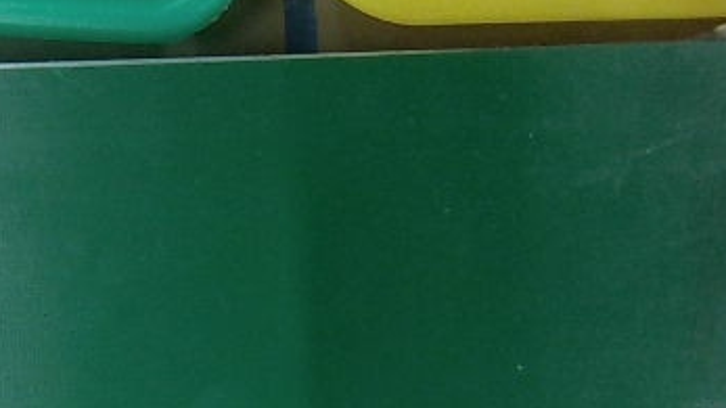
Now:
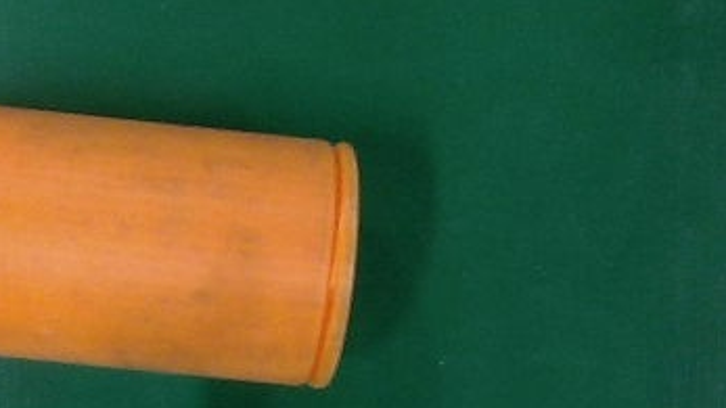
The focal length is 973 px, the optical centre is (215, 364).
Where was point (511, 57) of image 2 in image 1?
[467, 213]
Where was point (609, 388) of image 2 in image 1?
out of view
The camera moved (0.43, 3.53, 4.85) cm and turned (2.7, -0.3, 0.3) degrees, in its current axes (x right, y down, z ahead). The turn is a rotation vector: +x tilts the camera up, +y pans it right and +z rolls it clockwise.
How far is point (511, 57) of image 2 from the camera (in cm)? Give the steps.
Same point in image 1: (467, 213)
Lens distortion: small
With the camera's turn undone = (467, 213) rotated by (-2.7, 0.3, -0.3) degrees = (470, 258)
Disparity in y = 258 − 57 = 201 px
Pixels from centre = 258 − 364 = -106 px
Depth = (focal length × move down − pixels from centre × move ahead) ÷ disparity = (973 × 3.53 − (-106) × 4.85) ÷ 201 = (3434.69 − (-514.1)) ÷ 201 = 3948.79 ÷ 201 = 19.6 cm
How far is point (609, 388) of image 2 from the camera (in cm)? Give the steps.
Same point in image 1: out of view, so can't triangulate
Depth ≈ 20.6 cm
